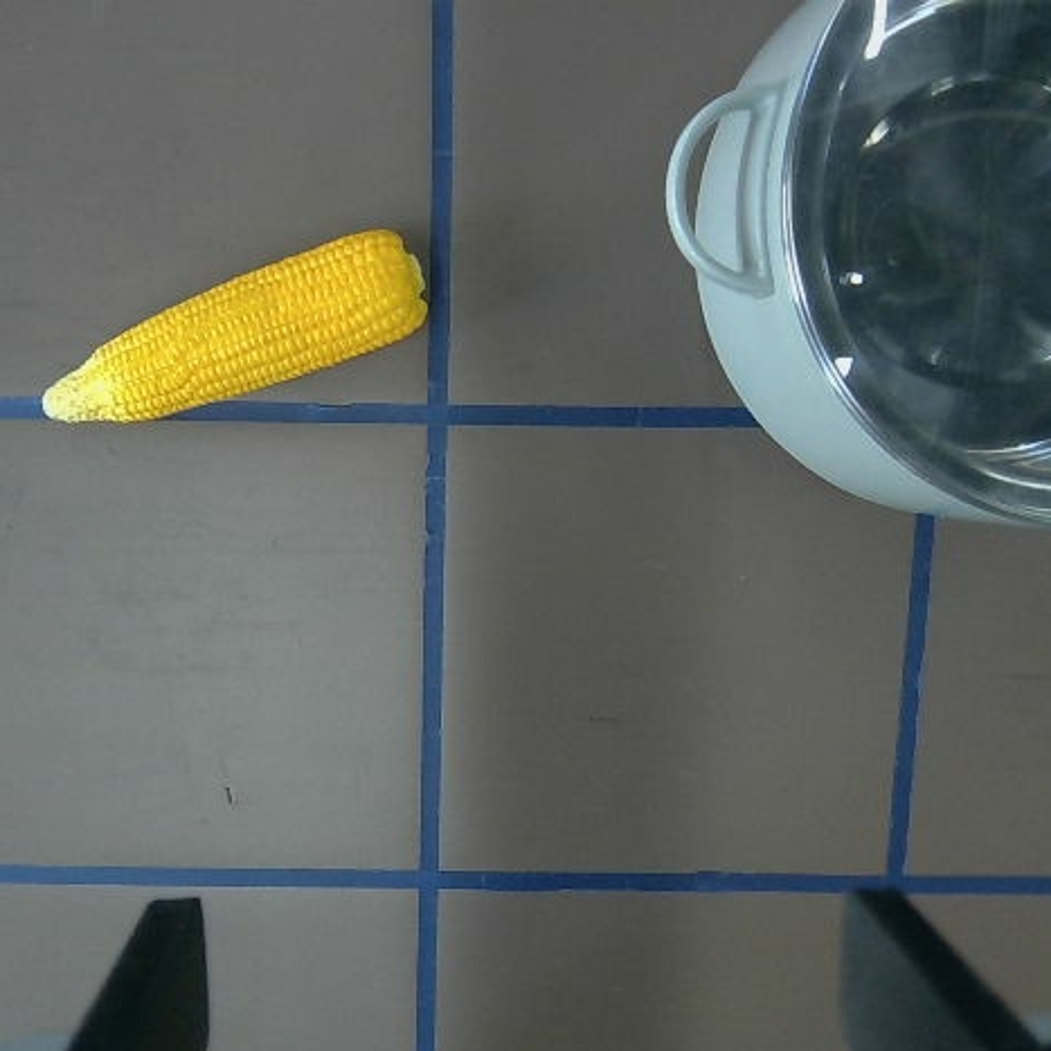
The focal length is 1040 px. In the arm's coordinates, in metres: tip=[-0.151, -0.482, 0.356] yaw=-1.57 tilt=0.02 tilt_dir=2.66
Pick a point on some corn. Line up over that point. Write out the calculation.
Corn: pixel (345, 298)
Where the gripper would land: (466, 569)
Error right in the picture ≈ -0.053 m
Error up in the picture ≈ 0.127 m
Picture right, in the arm's axes = (cos(yaw), sin(yaw)) = (cos(-1.57), sin(-1.57)) = (0.001, -1.000)
Picture up, in the arm's axes = (-sin(yaw), cos(yaw)) = (1.000, 0.001)
Move = error right × picture right + error up × picture up = -0.053 × (0.001, -1.000) + 0.127 × (1.000, 0.001) = (0.127, 0.053) m
Target = tip + move = (-0.151, -0.482) + (0.127, 0.053) = (-0.024, -0.429) m
Distance to move = √(0.127² + 0.053²) = 0.138 m
Lined up before the move (within 0.02 m)? 0.138 ≥ 0.02, so no
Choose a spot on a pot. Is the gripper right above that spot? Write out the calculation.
Pot: pixel (935, 253)
Where the gripper would land: (466, 569)
Error right in the picture ≈ 0.196 m
Error up in the picture ≈ 0.141 m
Picture right, in the arm's axes = (cos(yaw), sin(yaw)) = (cos(-1.57), sin(-1.57)) = (0.001, -1.000)
Picture up, in the arm's axes = (-sin(yaw), cos(yaw)) = (1.000, 0.001)
Move = error right × picture right + error up × picture up = 0.196 × (0.001, -1.000) + 0.141 × (1.000, 0.001) = (0.141, -0.196) m
Target = tip + move = (-0.151, -0.482) + (0.141, -0.196) = (-0.010, -0.678) m
Distance to move = √(0.141² + (-0.196)²) = 0.241 m
Lined up (within 0.02 m)? 0.241 ≥ 0.02, so no
